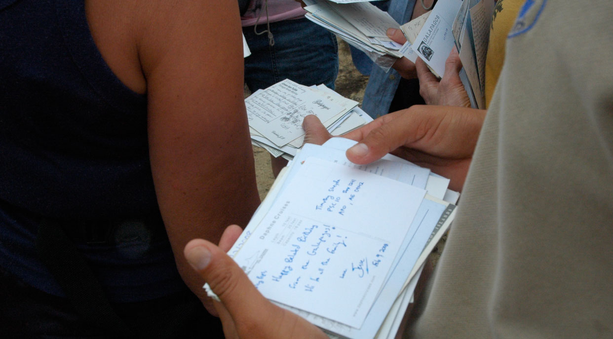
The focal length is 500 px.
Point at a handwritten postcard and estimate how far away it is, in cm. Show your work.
Position in the image: (329, 241)
Opposite edges: (261, 292), (403, 184)
Apparent span = √((403 - 261)² + (292 - 184)²) = 178 px
Real span ≈ 13.5 cm
Depth = focal length · real span / apparent span = 500 · 13.5 / 178 = 37.9 cm
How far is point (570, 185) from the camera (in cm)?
26.1
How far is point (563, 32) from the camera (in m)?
0.247
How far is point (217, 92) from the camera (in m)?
0.404
